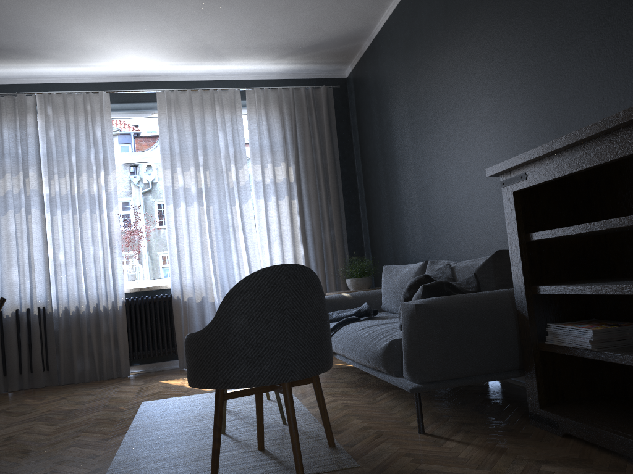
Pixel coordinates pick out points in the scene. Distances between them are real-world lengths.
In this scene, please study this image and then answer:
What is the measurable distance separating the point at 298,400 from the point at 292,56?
358cm

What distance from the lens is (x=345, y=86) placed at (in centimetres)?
610

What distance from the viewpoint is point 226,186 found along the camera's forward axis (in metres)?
5.54

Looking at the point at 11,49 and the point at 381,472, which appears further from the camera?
the point at 11,49

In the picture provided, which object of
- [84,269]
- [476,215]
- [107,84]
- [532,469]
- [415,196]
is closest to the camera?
[532,469]

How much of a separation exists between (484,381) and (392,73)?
10.3 feet

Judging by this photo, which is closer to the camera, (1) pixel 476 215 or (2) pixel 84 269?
(1) pixel 476 215

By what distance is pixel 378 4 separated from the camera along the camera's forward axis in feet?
15.2

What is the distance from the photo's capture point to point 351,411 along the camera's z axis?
9.87 ft

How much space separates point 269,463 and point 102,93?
432 centimetres

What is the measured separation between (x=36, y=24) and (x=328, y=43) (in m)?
2.54

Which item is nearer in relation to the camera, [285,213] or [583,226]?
[583,226]

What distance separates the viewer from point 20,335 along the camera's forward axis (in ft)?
16.7

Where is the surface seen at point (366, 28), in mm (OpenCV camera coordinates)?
(464, -2008, 5049)

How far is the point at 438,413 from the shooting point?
2.78 m

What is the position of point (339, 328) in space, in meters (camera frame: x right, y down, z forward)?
(0.16, 0.58, 3.80)

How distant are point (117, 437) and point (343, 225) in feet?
11.1

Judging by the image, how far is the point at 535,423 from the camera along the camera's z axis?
2404 millimetres

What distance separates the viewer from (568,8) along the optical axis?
2589 mm

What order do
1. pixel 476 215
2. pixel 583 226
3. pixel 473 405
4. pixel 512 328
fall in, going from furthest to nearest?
pixel 476 215, pixel 473 405, pixel 512 328, pixel 583 226

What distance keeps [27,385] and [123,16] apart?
337 cm

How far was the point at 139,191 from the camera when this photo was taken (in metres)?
5.75

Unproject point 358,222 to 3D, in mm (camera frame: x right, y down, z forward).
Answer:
(457, -255, 6000)
